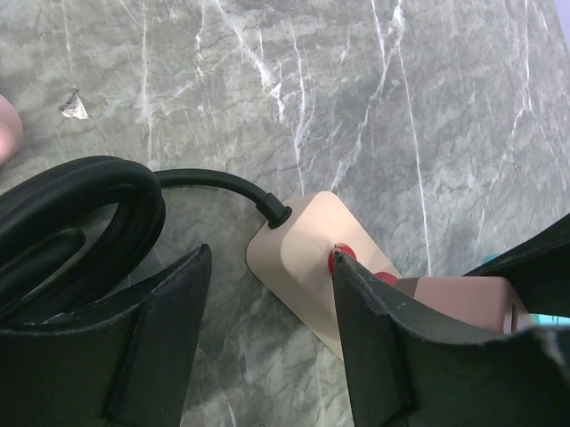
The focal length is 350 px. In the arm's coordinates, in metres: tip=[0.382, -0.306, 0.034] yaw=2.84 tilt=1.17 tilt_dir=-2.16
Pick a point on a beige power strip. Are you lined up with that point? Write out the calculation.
Beige power strip: at (288, 255)
Spot straight below the gripper: (269, 257)
Error right in the picture ≈ 0.002 m
Error up in the picture ≈ 0.000 m
Picture right, in the arm's axes = (cos(yaw), sin(yaw)) = (cos(2.84), sin(2.84)) = (-0.955, 0.297)
Picture up, in the arm's axes = (-sin(yaw), cos(yaw)) = (-0.297, -0.955)
Move = error right × picture right + error up × picture up = 0.002 × (-0.955, 0.297) + 0.000 × (-0.297, -0.955) = (-0.002, 0.001) m
Target = tip + move = (0.382, -0.306) + (-0.002, 0.001) = (0.380, -0.305) m
Length of the move = √((-0.002)² + 0.001²) = 0.002 m
Lined up (within 0.02 m)? 0.002 < 0.02, so yes
